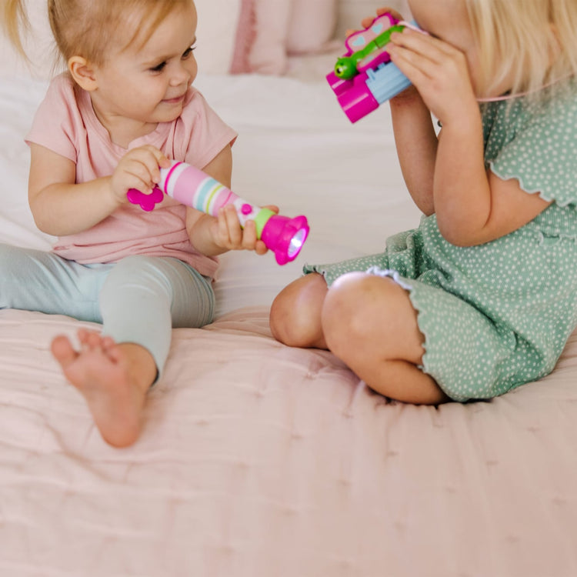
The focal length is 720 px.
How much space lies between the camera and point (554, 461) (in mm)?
792

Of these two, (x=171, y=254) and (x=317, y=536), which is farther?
(x=171, y=254)

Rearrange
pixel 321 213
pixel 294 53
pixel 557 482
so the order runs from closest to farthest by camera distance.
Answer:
pixel 557 482 → pixel 321 213 → pixel 294 53

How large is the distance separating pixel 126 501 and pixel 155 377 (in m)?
0.19

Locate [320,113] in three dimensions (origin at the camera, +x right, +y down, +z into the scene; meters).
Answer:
(0.08, -0.46, 1.90)

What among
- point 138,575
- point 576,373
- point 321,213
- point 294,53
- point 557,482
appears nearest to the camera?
point 138,575

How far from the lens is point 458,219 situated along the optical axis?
90cm

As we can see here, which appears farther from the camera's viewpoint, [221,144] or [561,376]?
[221,144]

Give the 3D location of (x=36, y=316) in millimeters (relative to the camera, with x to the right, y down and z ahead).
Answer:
(-381, 42, 1087)

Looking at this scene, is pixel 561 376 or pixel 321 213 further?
pixel 321 213

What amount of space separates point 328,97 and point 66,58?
991 millimetres

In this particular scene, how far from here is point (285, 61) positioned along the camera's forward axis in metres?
2.16

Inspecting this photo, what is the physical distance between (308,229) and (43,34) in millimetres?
1347

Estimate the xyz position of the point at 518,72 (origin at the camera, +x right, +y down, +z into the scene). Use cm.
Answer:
(27, -25, 85)

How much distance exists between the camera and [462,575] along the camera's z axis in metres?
0.65

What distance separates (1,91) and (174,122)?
92 cm

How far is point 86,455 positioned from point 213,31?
1.53 m

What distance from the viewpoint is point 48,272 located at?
1157 millimetres

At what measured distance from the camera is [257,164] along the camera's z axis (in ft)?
5.49

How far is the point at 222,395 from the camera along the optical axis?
34.9 inches

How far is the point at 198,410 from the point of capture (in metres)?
0.86

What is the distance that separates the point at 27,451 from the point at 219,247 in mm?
457

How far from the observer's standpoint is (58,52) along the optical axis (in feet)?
3.75
